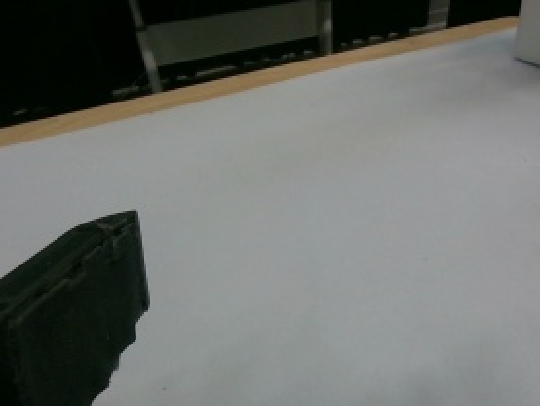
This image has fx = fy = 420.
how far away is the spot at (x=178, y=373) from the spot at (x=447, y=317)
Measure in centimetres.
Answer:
Roughly 12 centimetres.
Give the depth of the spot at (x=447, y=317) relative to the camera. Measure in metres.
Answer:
0.19 metres.
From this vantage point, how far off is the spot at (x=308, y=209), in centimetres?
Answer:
Around 26 centimetres.
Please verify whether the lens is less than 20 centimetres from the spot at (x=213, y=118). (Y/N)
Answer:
N
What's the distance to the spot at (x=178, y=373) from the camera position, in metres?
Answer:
That's 0.18 metres.
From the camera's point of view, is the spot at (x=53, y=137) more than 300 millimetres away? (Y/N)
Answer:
Y
